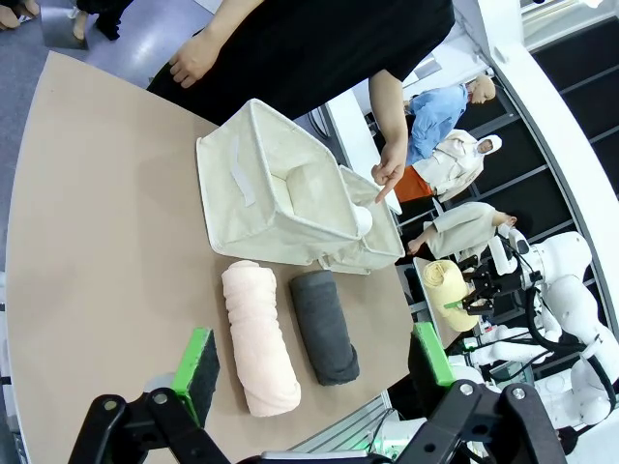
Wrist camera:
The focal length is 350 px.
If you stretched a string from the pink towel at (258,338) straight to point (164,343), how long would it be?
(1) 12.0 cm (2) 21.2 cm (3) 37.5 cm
1
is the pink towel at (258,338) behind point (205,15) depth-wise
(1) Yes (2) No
2
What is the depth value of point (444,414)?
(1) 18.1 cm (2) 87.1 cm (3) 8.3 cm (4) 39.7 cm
3
